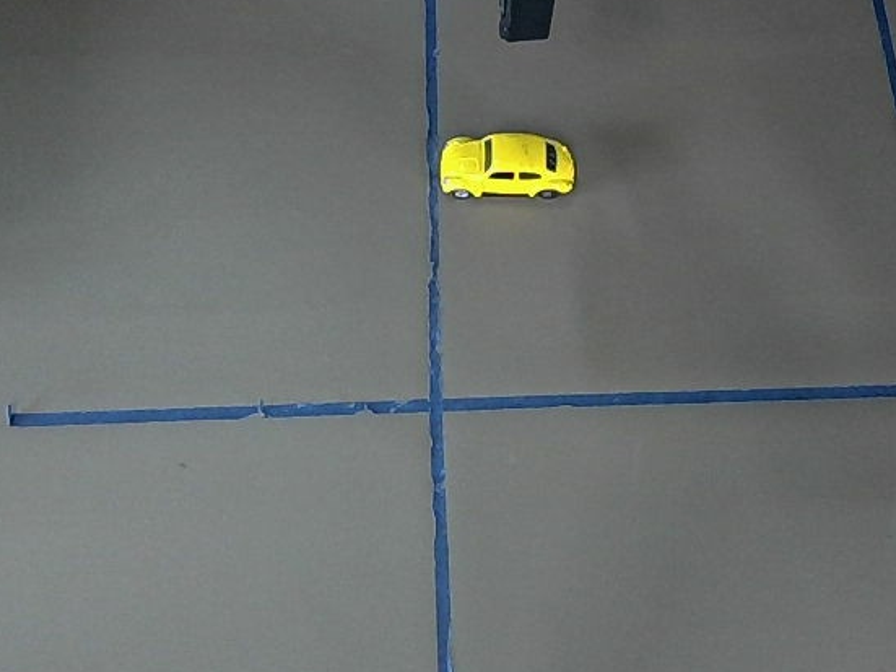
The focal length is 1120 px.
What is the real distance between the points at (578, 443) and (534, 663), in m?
0.16
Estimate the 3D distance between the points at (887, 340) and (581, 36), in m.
0.36
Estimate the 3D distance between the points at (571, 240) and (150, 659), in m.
0.43
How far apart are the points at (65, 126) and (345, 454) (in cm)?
36.5
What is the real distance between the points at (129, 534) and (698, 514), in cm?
40.3
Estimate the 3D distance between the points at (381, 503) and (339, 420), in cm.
6.9
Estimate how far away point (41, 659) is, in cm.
75.2
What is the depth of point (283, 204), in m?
0.89
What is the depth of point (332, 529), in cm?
79.1
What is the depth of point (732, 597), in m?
0.79
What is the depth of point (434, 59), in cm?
96.0
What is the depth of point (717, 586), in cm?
79.1
